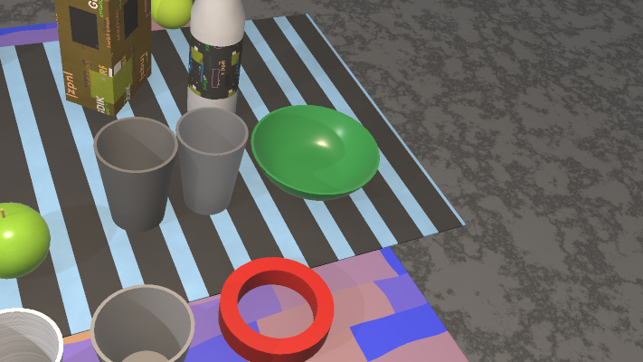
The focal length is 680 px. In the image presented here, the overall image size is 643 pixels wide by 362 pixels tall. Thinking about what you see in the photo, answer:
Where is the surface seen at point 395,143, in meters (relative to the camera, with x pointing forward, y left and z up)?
(0.866, -0.094, 0.048)

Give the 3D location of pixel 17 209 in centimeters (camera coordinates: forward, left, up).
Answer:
(61.3, 27.4, -2.6)

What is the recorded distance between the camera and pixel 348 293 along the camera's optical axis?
0.69 meters

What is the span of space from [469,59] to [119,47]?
6.266 feet

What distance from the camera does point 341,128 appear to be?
2.695 ft

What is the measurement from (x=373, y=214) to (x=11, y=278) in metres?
0.38

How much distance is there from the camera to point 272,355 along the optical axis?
60.2 cm

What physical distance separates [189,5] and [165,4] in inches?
1.35

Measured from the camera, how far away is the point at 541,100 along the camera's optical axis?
2379 mm

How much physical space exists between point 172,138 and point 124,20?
177 millimetres

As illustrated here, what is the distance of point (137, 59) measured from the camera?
82.1 cm

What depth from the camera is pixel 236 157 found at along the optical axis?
0.67 m

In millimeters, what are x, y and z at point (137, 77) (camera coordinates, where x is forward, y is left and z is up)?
(839, 226, 127)

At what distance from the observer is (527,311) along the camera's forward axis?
1715 mm

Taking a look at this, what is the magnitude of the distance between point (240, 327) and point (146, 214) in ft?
0.51

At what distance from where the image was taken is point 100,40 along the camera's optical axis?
0.74 meters

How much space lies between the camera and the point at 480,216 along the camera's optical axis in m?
1.93

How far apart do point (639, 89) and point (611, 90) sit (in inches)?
5.11
